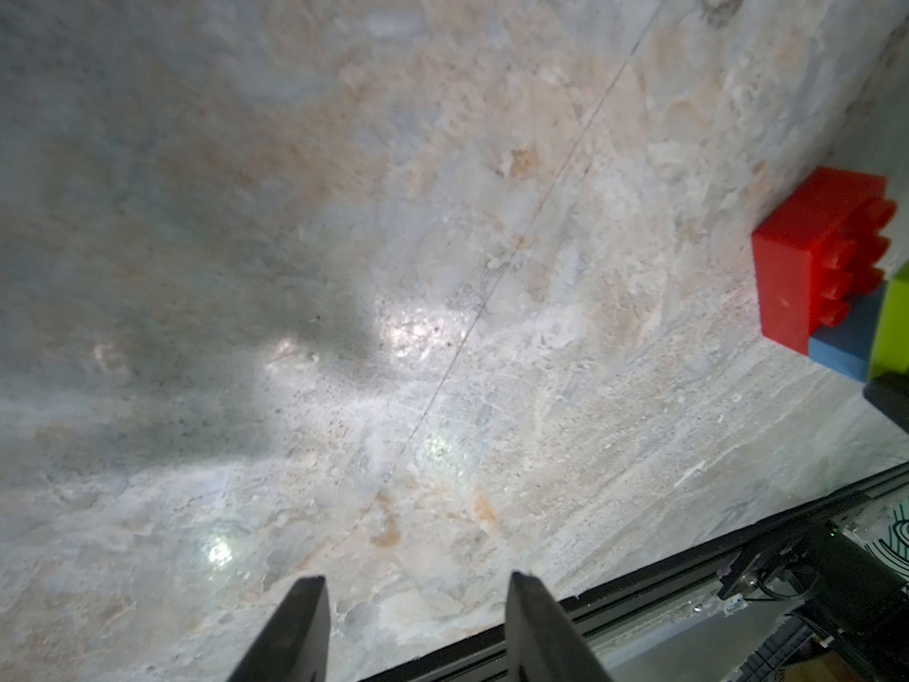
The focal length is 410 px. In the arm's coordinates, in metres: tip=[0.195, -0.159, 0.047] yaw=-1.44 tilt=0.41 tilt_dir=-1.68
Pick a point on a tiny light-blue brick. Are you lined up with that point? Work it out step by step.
Tiny light-blue brick: at (837, 348)
Where the gripper would land: (362, 463)
Offset right in the picture ~ 0.174 m
Offset up in the picture ~ 0.015 m
Picture right, in the arm's axes = (cos(yaw), sin(yaw)) = (cos(-1.44), sin(-1.44)) = (0.130, -0.991)
Picture up, in the arm's axes = (-sin(yaw), cos(yaw)) = (0.991, 0.130)
Move = offset right * picture right + offset up * picture up = 0.174 * (0.130, -0.991) + 0.015 * (0.991, 0.130) = (0.037, -0.170) m
New position = tip + move = (0.195, -0.159) + (0.037, -0.170) = (0.232, -0.329) m
Length of the move = sqrt(0.037**2 + (-0.170)**2) = 0.174 m
Lined up (within 0.02 m)? 0.174 >= 0.02, so no
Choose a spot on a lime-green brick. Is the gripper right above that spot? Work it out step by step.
Lime-green brick: at (898, 345)
Where the gripper would land: (362, 463)
Offset right in the picture ~ 0.174 m
Offset up in the picture ~ 0.025 m
Picture right, in the arm's axes = (cos(yaw), sin(yaw)) = (cos(-1.44), sin(-1.44)) = (0.130, -0.991)
Picture up, in the arm's axes = (-sin(yaw), cos(yaw)) = (0.991, 0.130)
Move = offset right * picture right + offset up * picture up = 0.174 * (0.130, -0.991) + 0.025 * (0.991, 0.130) = (0.047, -0.169) m
New position = tip + move = (0.195, -0.159) + (0.047, -0.169) = (0.242, -0.328) m
Length of the move = sqrt(0.047**2 + (-0.169)**2) = 0.175 m
Lined up (within 0.02 m)? 0.175 >= 0.02, so no
